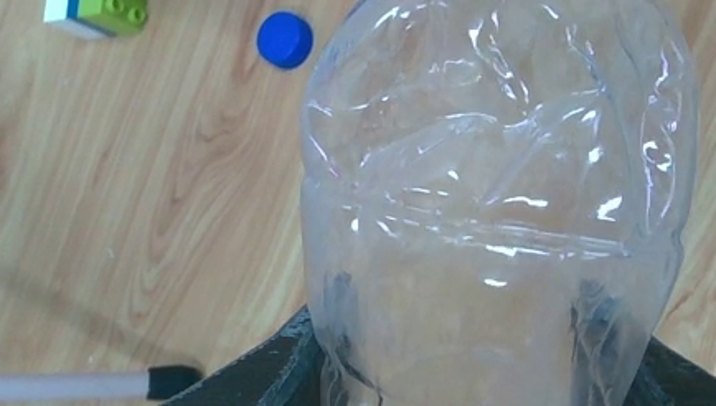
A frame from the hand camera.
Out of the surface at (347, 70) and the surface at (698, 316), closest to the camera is the surface at (347, 70).
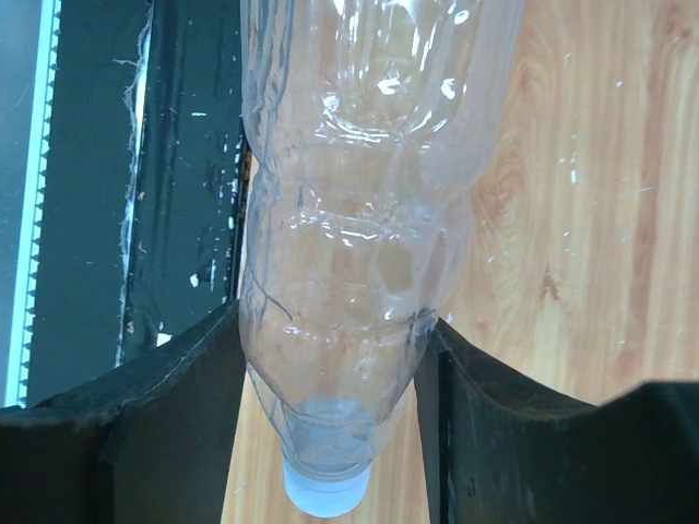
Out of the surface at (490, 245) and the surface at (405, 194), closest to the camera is the surface at (405, 194).
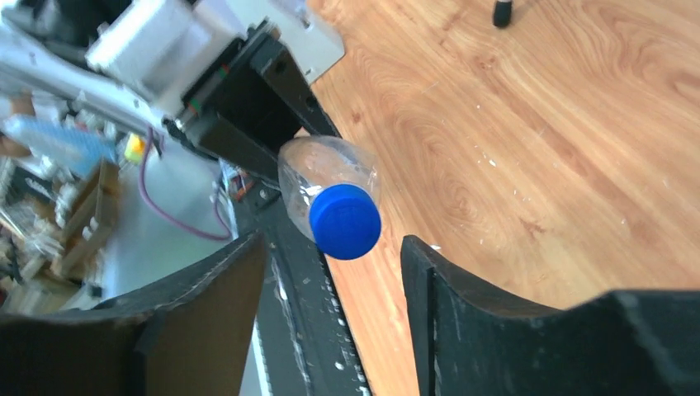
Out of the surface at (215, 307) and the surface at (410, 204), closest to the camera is the surface at (215, 307).
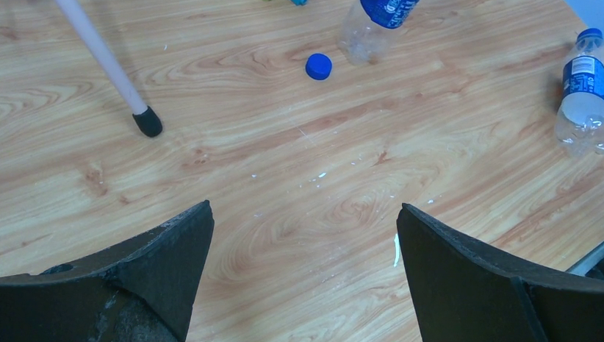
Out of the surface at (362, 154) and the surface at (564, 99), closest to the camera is the surface at (362, 154).
